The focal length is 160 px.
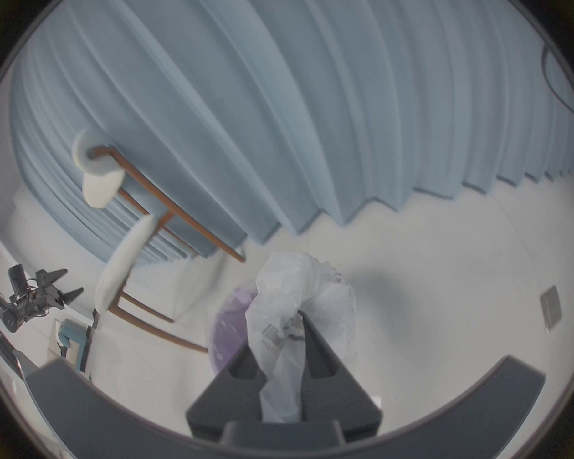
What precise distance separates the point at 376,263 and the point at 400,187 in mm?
246

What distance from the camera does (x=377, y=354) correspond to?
305mm

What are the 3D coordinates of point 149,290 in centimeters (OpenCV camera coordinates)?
(-115.2, 50.7, 103.5)

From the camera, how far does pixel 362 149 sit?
17.10 inches

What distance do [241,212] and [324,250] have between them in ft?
1.123

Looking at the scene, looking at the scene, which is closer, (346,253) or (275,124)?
(275,124)

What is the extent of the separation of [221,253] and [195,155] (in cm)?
57.7

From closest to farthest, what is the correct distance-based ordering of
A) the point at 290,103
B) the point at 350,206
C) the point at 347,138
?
the point at 290,103 → the point at 347,138 → the point at 350,206

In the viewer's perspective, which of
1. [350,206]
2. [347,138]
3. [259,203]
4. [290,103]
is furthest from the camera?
[259,203]

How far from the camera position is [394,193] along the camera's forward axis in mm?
464

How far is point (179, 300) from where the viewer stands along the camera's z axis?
0.790 m

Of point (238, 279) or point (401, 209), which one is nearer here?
point (401, 209)

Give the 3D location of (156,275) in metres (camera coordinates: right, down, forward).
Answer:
(-1.131, 0.397, 1.122)

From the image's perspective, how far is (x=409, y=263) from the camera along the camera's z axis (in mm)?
409

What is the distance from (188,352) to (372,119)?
109.8cm

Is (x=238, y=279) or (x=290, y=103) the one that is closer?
(x=290, y=103)

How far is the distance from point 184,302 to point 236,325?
2.257ft

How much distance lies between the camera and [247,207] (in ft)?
1.994

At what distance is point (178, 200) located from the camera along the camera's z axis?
567 millimetres

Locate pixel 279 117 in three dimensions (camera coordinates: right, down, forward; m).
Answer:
(-0.018, -0.310, 0.393)

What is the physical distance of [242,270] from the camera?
71.4 cm

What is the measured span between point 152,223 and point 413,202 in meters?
0.918

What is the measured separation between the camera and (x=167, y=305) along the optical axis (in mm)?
810
